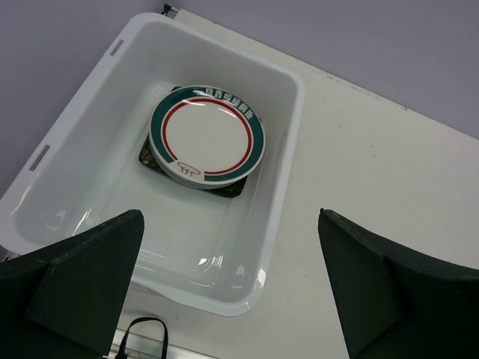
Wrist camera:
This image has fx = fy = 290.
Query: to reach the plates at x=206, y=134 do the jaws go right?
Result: Nope
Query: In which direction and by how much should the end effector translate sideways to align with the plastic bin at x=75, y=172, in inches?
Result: Left: 9.1 in
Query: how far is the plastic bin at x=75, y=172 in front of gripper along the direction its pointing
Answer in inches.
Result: 7.6 in
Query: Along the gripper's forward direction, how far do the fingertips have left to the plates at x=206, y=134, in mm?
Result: 313 mm
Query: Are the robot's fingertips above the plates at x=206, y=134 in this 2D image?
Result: Nope
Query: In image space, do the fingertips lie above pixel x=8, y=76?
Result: Nope
